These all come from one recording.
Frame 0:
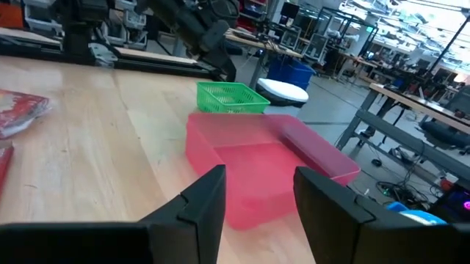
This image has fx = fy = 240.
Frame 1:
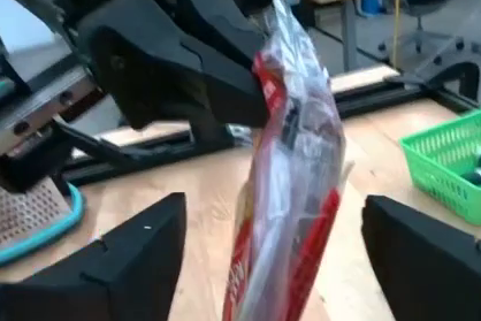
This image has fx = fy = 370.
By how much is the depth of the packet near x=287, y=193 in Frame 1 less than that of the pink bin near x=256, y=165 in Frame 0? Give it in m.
0.341 metres

